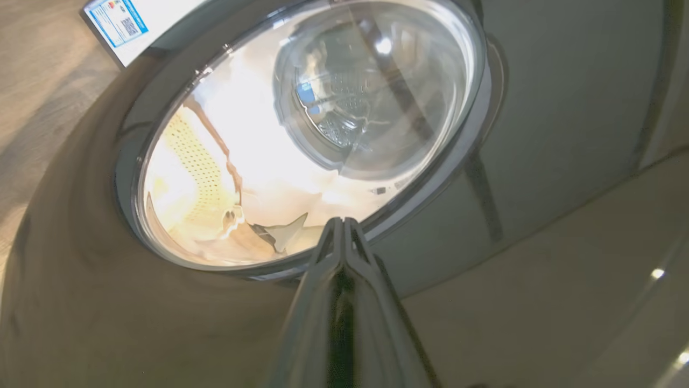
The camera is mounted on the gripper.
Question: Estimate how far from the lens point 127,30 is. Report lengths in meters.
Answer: About 0.442 meters.

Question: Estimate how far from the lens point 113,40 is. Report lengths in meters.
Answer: About 0.465 meters.

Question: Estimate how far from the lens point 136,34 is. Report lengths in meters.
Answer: About 0.442 meters.

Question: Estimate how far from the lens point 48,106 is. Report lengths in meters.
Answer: About 0.417 meters.

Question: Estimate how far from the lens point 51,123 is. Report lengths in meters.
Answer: About 0.421 meters.

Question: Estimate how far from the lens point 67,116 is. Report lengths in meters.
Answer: About 0.441 meters.

